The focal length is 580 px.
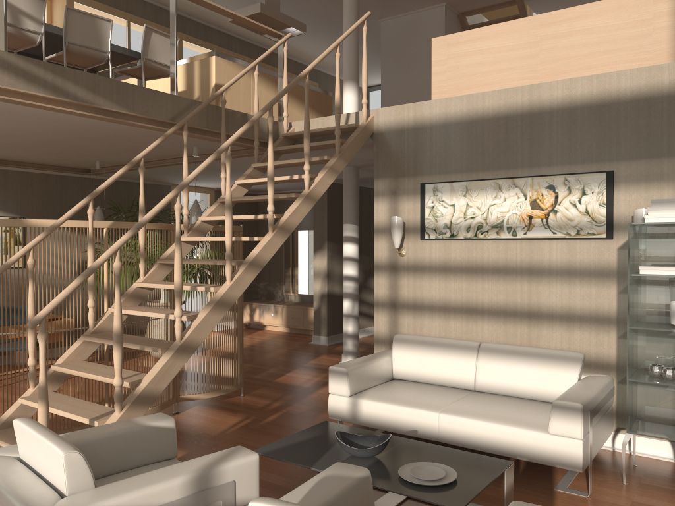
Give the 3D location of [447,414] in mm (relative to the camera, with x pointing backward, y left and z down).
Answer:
(-3759, -710, 1036)

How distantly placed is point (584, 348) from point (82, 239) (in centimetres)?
642

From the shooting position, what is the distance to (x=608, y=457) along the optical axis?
4.02 metres

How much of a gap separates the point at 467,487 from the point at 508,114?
116 inches

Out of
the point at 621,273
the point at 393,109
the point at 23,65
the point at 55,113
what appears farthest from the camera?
the point at 393,109

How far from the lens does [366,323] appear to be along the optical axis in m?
9.34

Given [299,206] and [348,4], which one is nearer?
[299,206]

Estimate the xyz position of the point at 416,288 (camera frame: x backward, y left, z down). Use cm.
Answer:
(-510, -69, 31)

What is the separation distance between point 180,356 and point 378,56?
9.12 metres

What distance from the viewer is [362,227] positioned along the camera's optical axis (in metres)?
9.22

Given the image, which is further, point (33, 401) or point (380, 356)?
point (380, 356)

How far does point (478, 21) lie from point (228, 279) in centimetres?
794

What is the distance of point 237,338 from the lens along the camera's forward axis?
18.1ft

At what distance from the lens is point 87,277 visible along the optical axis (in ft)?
10.0

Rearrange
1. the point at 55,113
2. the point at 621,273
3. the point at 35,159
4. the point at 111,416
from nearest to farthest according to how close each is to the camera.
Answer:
the point at 111,416
the point at 621,273
the point at 55,113
the point at 35,159

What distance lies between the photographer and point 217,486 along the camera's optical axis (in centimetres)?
234

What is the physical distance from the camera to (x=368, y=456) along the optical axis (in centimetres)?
317

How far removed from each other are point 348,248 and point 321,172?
2.38 metres

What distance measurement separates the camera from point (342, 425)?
3.78 metres

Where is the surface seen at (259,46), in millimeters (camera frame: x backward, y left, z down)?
(-10655, 1424, -3767)

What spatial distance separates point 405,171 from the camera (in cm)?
515

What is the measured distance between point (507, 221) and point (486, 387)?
1.31 m

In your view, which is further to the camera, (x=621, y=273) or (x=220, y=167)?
(x=220, y=167)
